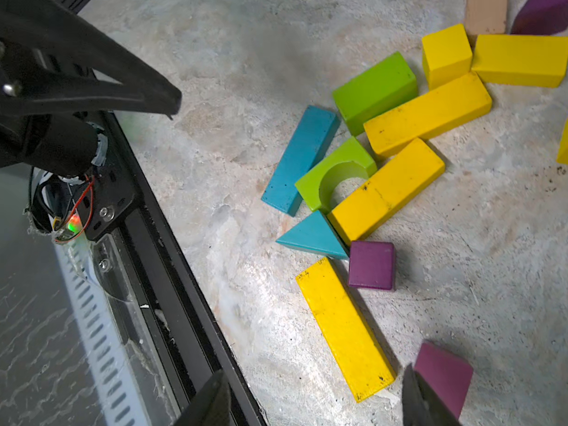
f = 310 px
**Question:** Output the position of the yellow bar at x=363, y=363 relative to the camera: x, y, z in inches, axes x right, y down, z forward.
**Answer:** 1.5, 3.8, 8.4

